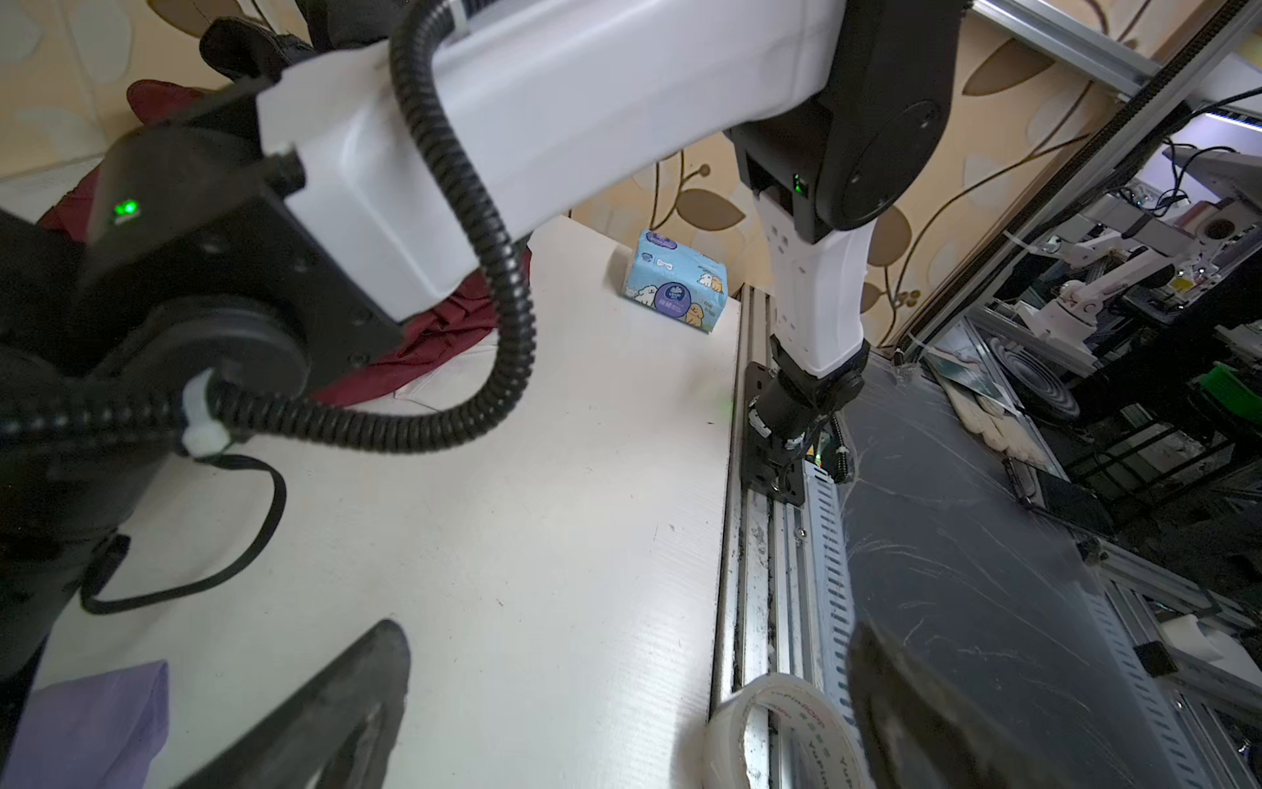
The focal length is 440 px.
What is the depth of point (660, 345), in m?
0.555
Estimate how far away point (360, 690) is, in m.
0.077
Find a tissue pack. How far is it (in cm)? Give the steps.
Location: (677, 281)
Opposite edges: (632, 261), (725, 302)
Size in pixels = sqrt((725 - 632)^2 + (302 - 261)^2) = 102 px
Physical size: about 12.9 cm
Depth = focal length * physical size / size in pixels = 440 * 12.9 / 102 = 55.6 cm
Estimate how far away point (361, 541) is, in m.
0.300
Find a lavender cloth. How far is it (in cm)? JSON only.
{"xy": [116, 743], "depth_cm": 20.9}
